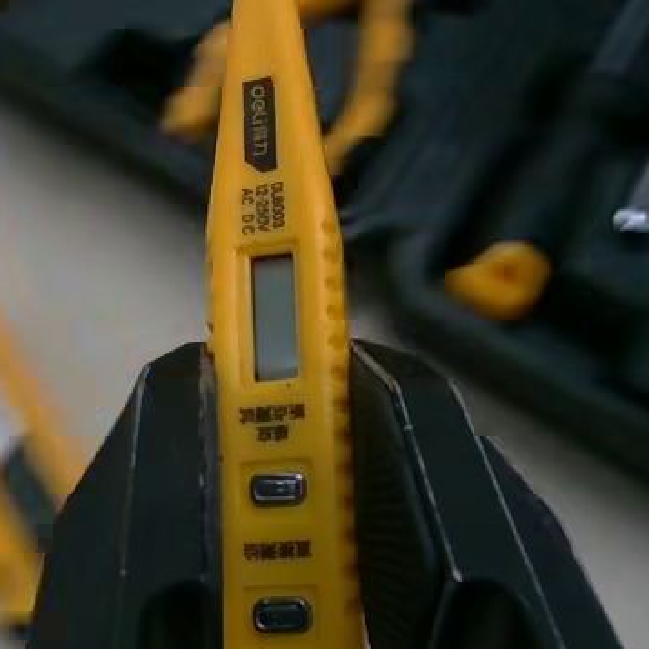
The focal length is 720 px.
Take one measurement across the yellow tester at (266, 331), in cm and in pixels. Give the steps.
Real size: about 1.7 cm
Edge pixels: (209, 334), (345, 329)
Apparent size = sqrt((345 - 209)^2 + (334 - 329)^2) = 136 px
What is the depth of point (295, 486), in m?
0.082
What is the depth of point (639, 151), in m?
0.200
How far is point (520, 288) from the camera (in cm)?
18.0
